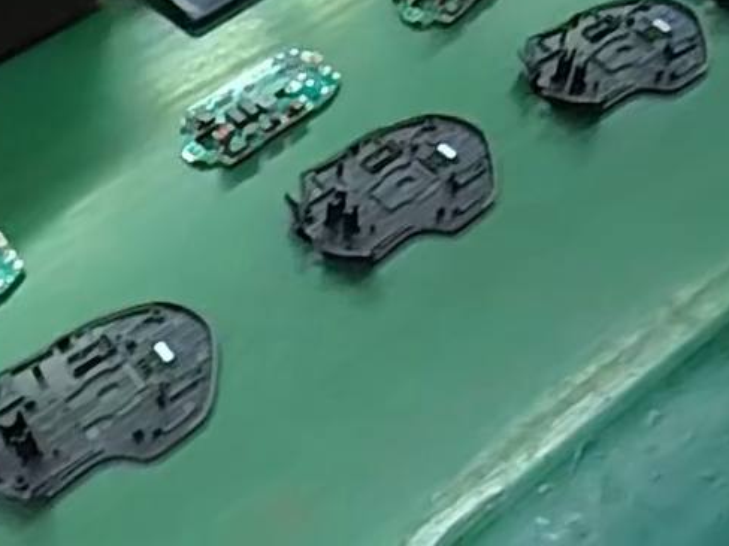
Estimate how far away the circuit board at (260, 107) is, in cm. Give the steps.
Opposite edges: (180, 157), (326, 61)
Real size ≈ 9.6 cm
Apparent size = √((326 - 180)² + (157 - 61)²) = 175 px
Focal length ≈ 1020 px
Depth = focal length × real size / apparent size = 1020 × 9.6 / 175 = 56.0 cm
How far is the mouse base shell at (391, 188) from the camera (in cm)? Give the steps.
Opposite edges: (293, 227), (491, 152)
Real size ≈ 10.8 cm
Apparent size = √((491 - 293)² + (227 - 152)²) = 212 px
Depth = focal length × real size / apparent size = 1020 × 10.8 / 212 = 52.0 cm
